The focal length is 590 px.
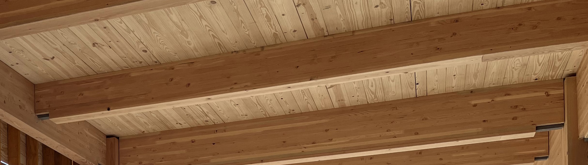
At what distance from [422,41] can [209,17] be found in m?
1.32

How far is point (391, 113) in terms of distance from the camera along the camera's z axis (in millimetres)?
4852

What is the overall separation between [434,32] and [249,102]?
1.75 m

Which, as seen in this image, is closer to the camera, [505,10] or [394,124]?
[505,10]

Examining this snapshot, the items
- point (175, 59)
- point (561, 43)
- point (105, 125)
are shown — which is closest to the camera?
point (561, 43)

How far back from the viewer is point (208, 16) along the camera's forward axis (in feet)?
11.7

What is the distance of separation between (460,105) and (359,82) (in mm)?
873

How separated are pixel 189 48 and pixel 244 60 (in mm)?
381

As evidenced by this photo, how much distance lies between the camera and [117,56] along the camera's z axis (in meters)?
4.06

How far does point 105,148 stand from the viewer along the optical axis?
5.34 meters

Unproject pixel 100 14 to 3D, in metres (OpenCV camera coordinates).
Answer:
(-0.99, -0.35, 3.03)

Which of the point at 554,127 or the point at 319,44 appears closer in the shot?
the point at 319,44

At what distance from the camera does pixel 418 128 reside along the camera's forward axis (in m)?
4.80

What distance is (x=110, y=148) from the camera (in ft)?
17.5

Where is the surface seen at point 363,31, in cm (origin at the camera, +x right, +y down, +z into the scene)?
(45, -33, 379)

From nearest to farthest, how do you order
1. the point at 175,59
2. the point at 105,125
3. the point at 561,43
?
the point at 561,43
the point at 175,59
the point at 105,125

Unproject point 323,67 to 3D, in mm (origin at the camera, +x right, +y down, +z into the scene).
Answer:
(188, -99, 3809)

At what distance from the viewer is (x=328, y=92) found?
468cm

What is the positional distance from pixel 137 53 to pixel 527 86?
2.93 metres

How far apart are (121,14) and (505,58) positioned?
2251 millimetres

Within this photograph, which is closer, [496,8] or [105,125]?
[496,8]

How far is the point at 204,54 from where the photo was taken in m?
4.09

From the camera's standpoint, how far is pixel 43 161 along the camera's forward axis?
5.01 meters
